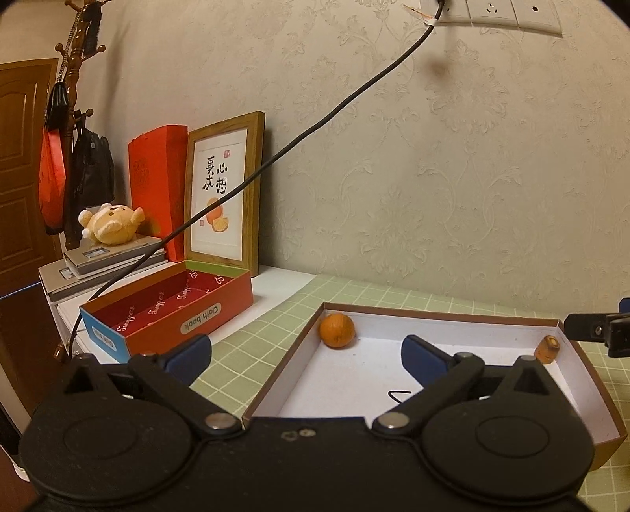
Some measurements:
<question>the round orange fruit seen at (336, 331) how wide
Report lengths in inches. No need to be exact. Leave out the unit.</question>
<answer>2</answer>
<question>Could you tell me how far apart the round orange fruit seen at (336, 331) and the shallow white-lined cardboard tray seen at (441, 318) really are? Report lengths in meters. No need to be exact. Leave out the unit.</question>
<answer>0.14</answer>
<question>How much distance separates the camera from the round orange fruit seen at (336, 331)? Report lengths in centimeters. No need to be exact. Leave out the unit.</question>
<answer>35</answer>
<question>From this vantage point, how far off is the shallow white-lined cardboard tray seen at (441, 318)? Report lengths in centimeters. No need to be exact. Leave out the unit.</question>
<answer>34</answer>
